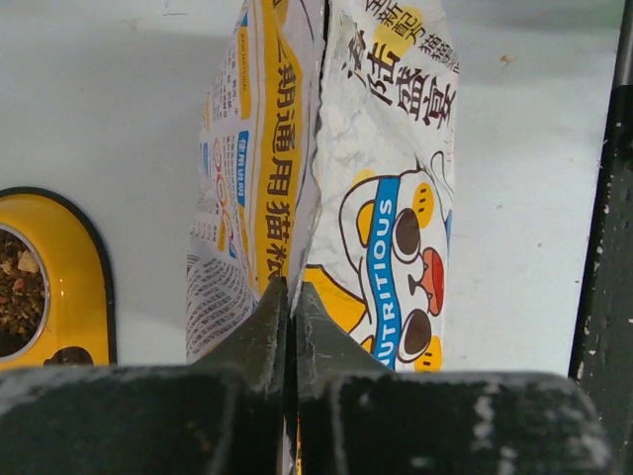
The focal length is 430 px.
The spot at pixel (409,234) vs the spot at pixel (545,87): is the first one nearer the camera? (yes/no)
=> Yes.
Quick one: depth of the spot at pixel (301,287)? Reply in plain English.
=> Roughly 12.9 centimeters.
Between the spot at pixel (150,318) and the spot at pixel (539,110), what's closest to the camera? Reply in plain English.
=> The spot at pixel (539,110) is closer.
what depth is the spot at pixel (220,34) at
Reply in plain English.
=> 39.9 centimeters, roughly.
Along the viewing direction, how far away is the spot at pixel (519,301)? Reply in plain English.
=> The depth is 36.4 centimeters.
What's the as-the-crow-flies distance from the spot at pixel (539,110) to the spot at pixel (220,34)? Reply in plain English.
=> ~29.2 centimeters
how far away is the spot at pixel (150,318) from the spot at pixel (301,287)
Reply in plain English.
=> It's about 34.4 centimeters.
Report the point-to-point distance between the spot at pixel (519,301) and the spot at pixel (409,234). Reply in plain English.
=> approx 21.0 centimeters
